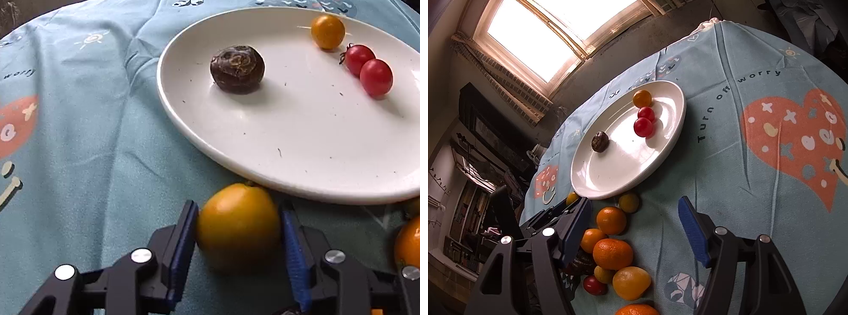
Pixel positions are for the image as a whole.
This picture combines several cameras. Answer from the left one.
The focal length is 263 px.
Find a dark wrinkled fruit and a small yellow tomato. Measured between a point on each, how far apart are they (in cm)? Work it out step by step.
Dark wrinkled fruit: at (237, 69), depth ≈ 19.3 cm
Small yellow tomato: at (328, 30), depth ≈ 24.3 cm
Difference across the image ≈ 11.2 cm
Depth difference = 24.3 − 19.3 = 5.0 cm
Straight-line distance = √(difference across the image² + depth difference²) = √(11.2² + 5.0²) = 12.3 cm
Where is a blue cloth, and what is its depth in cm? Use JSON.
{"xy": [66, 125], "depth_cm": 17.1}
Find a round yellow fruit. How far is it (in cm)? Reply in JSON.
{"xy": [237, 228], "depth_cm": 10.1}
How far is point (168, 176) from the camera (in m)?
0.15
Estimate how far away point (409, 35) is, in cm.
29.2
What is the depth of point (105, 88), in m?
0.21
